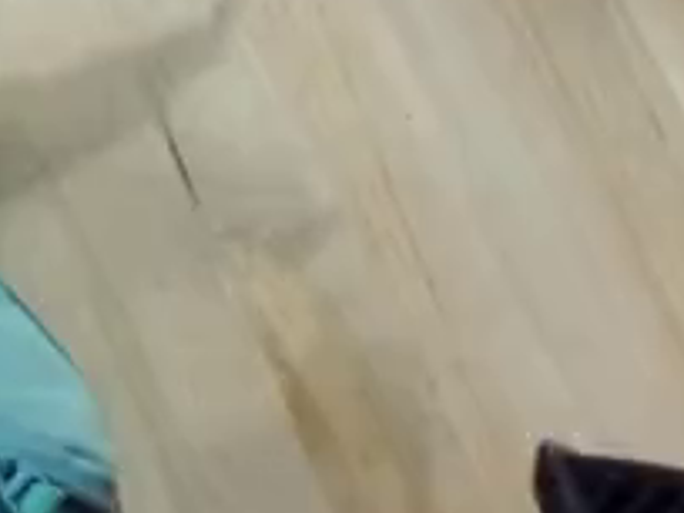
So is the spot at pixel x=326, y=229 further from the camera than 40in, would you say? Format: JSON
=> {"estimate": false}
How far apart are the spot at pixel x=326, y=229 and the spot at pixel x=246, y=21 in real space, point to point? Answer in inches. Format: JSON
=> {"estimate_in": 3.2}
From where this photo was taken, how far away is the spot at pixel x=246, y=290? Answer in inches. Format: JSON
=> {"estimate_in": 15.5}
Find the distance between the spot at pixel x=434, y=283 and the camera. Answer in inches. Format: JSON
=> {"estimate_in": 16.2}
Please report the distance between the lens and the spot at pixel x=638, y=92. Answer in inches. Format: JSON
=> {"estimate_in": 18.2}
How far away does the spot at pixel x=410, y=202 sit from the point where this was shot? Answer in inches. Format: JSON
=> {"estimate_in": 16.6}
Let me know whether the spot at pixel x=534, y=316 is farther from the camera than 40in. Format: JSON
=> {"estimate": false}
I want to know how far the spot at pixel x=434, y=283 is from the spot at pixel x=246, y=290. Answer in inches. Format: JSON
=> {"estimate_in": 2.5}
